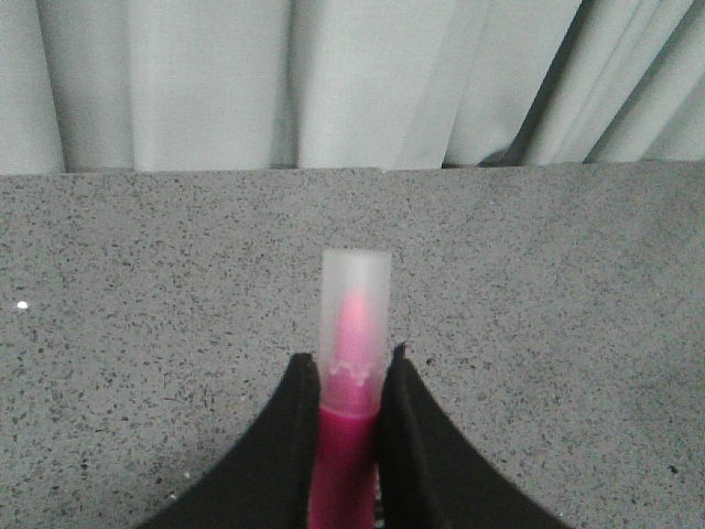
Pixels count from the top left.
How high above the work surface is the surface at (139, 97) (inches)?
Its height is 2.0 inches.
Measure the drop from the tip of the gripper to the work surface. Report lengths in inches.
The tips are 5.4 inches up.
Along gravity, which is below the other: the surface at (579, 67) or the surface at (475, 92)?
It's the surface at (475, 92).
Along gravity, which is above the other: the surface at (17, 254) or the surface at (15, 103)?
It's the surface at (15, 103).
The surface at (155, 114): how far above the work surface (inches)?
Its height is 1.7 inches.
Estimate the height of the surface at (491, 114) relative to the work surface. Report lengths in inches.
It's 1.3 inches up.
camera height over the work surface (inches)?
The camera is at 9.3 inches.
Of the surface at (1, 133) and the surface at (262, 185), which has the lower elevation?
The surface at (262, 185) is lower.
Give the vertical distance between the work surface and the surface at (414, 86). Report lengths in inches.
It's 3.0 inches up.
